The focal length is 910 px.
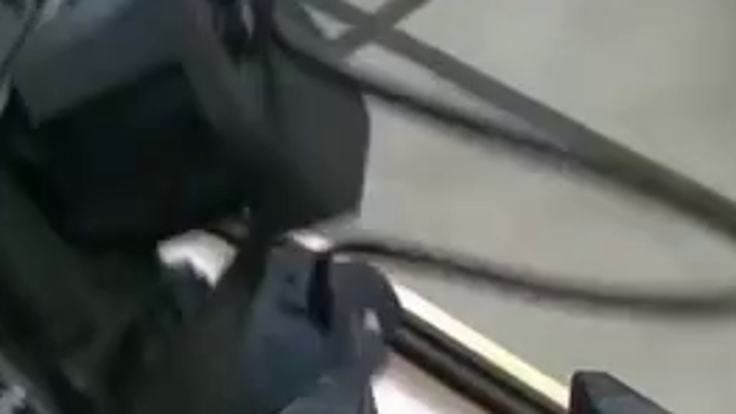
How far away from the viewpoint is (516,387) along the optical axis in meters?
0.500

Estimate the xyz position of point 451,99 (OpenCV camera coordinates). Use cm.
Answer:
(18.4, -23.2, 201.6)

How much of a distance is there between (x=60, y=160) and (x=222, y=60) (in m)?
0.050

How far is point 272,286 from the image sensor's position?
0.268 m

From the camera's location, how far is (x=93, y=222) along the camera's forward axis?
0.232 meters

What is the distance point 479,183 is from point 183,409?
1.609 metres

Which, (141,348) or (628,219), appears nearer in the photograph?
(141,348)

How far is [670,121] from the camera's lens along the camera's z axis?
77.79 inches

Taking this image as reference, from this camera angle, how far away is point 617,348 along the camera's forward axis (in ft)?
5.091

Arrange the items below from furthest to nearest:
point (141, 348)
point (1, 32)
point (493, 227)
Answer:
point (493, 227) → point (141, 348) → point (1, 32)

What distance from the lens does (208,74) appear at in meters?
0.206

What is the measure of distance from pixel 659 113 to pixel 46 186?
190.9 centimetres

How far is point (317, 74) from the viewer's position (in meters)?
0.238

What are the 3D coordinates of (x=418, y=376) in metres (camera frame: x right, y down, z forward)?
(0.029, 0.098, 0.520)

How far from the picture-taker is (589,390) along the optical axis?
9.8cm

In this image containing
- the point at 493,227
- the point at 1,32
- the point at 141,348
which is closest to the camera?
the point at 1,32

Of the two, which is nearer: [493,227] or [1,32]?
[1,32]

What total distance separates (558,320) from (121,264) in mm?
1409

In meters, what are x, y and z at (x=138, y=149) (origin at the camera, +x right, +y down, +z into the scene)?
(-0.053, -0.013, 0.217)

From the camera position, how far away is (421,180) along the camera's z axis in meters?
1.841

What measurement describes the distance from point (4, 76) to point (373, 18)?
6.760 ft

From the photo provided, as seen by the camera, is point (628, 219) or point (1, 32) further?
point (628, 219)

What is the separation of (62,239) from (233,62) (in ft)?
0.239
